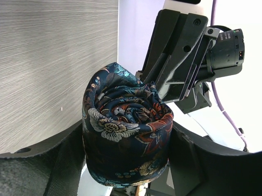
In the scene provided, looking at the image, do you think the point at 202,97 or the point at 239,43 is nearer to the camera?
the point at 239,43

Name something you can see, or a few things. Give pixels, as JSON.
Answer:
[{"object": "rolled tie", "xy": [126, 134]}]

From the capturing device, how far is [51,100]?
0.316 meters

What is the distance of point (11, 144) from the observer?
0.801 ft

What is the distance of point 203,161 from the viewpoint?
66mm

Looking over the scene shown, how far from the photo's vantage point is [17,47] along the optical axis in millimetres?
226

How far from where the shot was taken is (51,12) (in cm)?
27.6

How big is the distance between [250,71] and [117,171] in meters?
0.658

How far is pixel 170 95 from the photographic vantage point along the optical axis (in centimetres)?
20.6

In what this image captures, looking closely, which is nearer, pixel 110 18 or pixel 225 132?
pixel 225 132

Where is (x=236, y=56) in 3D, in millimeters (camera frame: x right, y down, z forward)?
(157, -64, 237)

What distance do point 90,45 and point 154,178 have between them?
393 mm

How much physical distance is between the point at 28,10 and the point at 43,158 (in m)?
0.257

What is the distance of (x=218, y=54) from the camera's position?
242mm

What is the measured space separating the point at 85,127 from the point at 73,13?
32.4 centimetres

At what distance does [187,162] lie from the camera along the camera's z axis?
3.27 inches

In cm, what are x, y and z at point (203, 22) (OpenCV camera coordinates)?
(7.8, -8.4, 17.4)

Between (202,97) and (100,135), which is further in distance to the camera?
(202,97)
